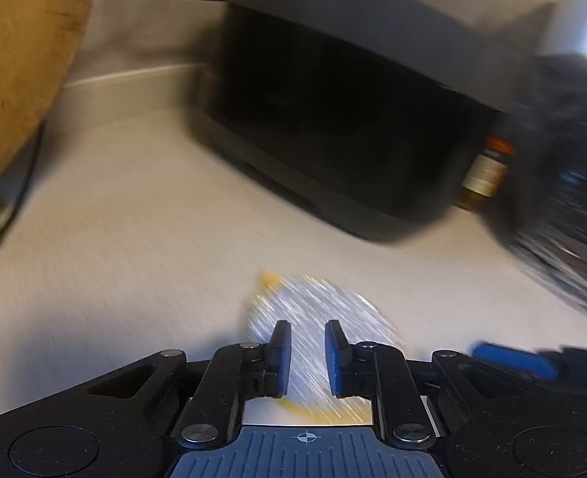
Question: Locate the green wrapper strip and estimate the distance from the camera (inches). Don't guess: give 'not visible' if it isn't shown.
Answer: not visible

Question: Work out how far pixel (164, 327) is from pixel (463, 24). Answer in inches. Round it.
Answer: The vector from pixel (164, 327) to pixel (463, 24) has a length of 12 inches.

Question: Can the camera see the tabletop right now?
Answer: Yes

